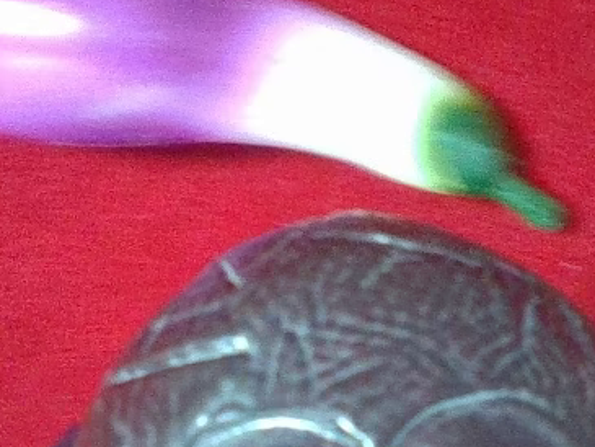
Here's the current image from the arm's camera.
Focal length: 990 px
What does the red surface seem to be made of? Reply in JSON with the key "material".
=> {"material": "fabric"}
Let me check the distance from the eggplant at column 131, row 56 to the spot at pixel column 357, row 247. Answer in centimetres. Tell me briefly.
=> Just about 15.3cm.
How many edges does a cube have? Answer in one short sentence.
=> A cube has 12 edges.
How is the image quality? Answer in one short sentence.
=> The image is grainy and blurry, with some overexposed highlights.
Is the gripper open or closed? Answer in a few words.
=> Can't tell; no jaws are clearly visible.
